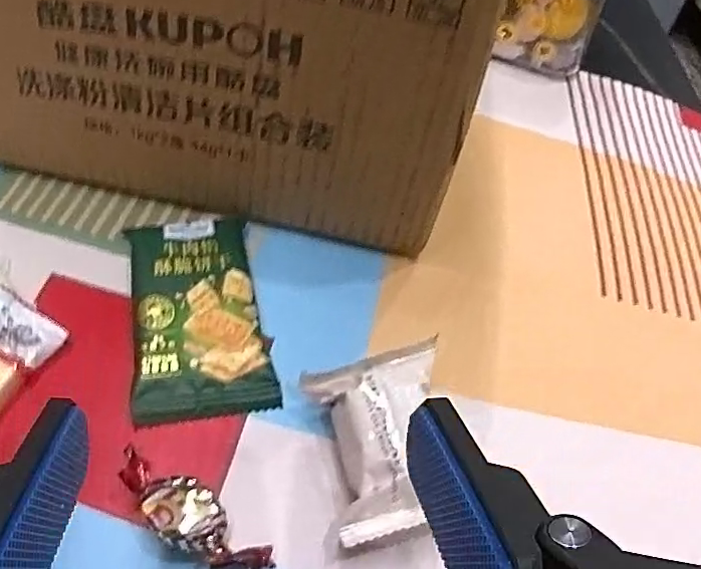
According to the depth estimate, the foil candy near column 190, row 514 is 171 mm from the camera.
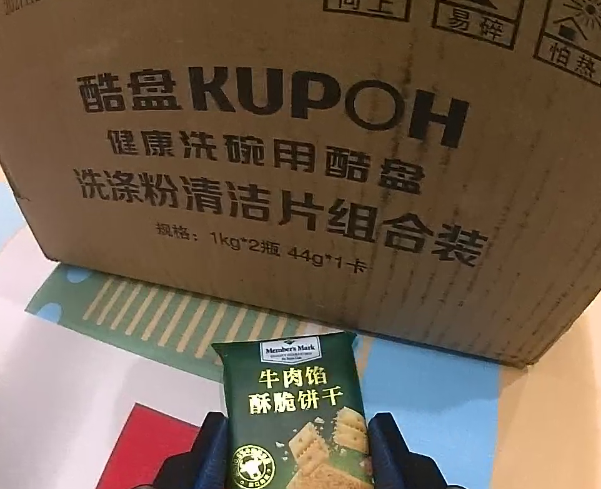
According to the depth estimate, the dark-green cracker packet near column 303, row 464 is 100 mm from the camera.
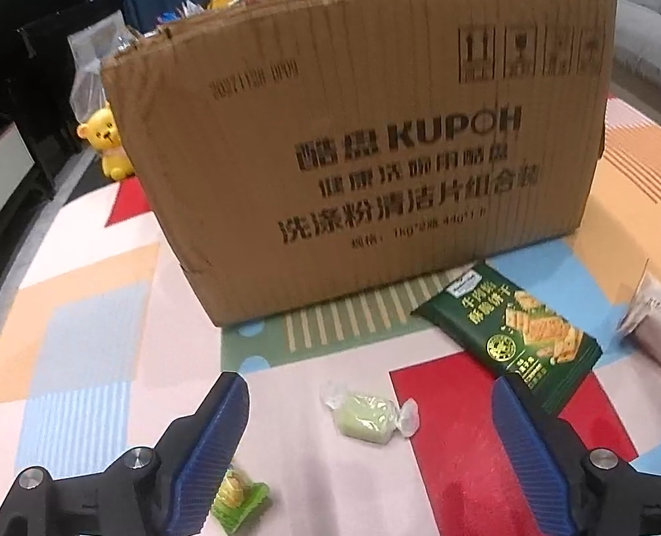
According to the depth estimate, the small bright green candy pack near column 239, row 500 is 143 mm from the camera.
